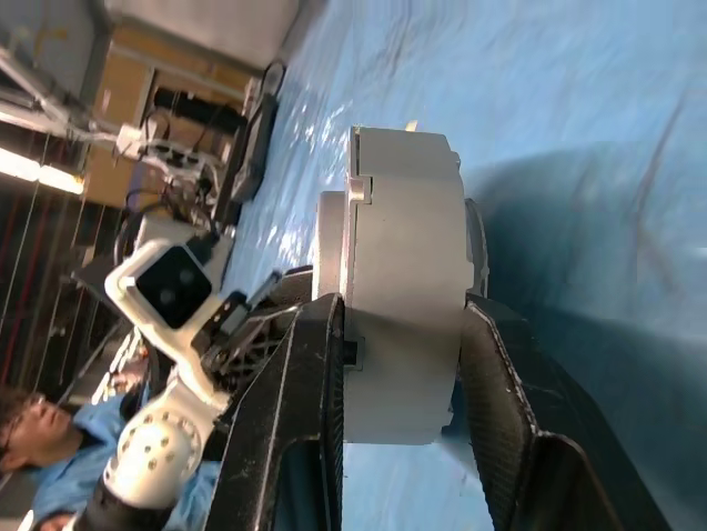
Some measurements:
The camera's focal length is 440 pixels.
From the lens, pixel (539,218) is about 14.4 centimetres away.
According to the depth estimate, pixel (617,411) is 10.2 centimetres from the camera.
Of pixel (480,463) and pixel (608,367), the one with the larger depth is pixel (608,367).
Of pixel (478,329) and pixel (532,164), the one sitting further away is pixel (532,164).
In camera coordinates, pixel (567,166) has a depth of 14.0 centimetres.
